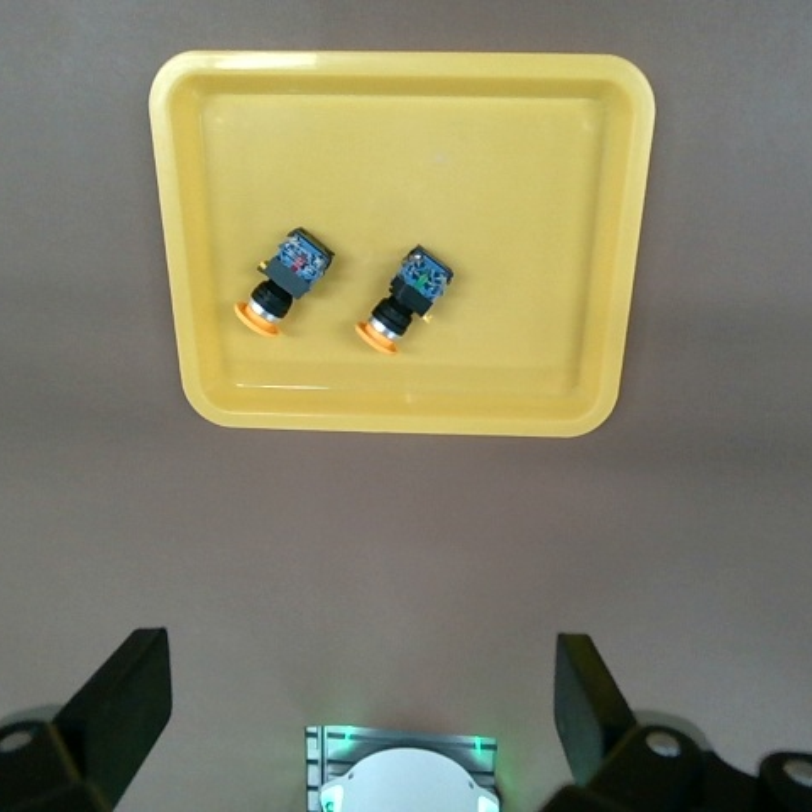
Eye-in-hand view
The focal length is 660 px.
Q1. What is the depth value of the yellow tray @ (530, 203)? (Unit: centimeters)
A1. Looks like 47 cm.

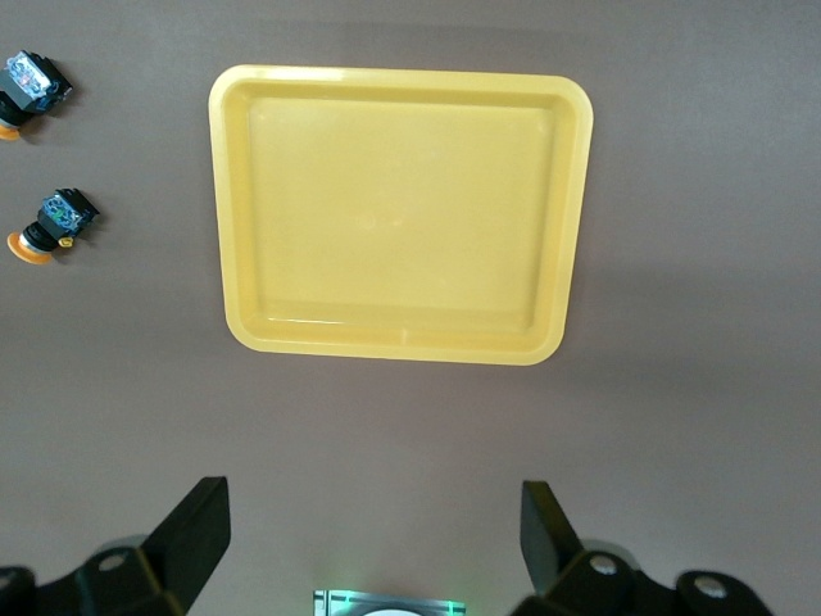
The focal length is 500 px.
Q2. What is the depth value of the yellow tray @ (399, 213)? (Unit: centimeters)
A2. Looks like 48 cm.

